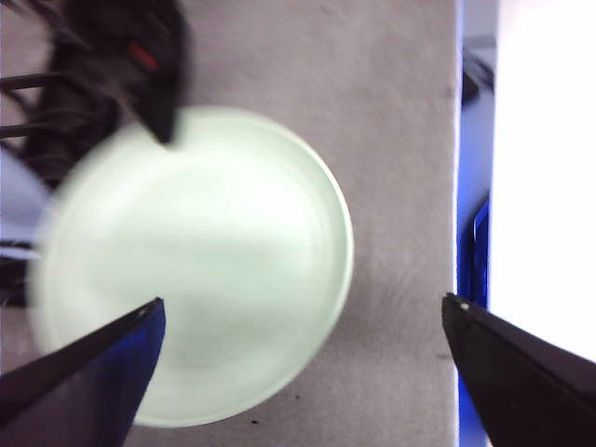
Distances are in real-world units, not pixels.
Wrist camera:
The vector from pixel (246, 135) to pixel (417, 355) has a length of two hundred eight millimetres.
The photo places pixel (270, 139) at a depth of three hundred thirteen millimetres.
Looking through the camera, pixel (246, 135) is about three hundred thirteen millimetres away.
